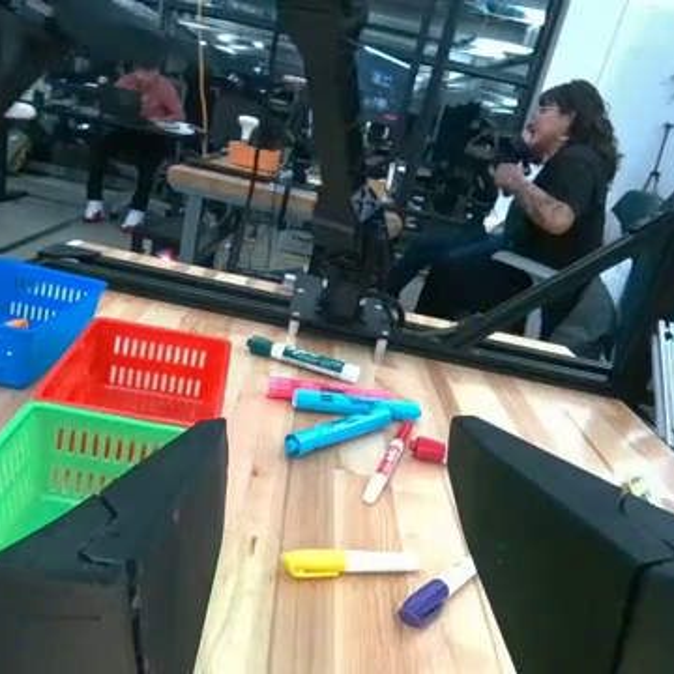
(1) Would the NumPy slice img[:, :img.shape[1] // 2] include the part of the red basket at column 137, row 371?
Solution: yes
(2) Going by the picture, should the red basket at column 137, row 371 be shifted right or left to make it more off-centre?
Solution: left
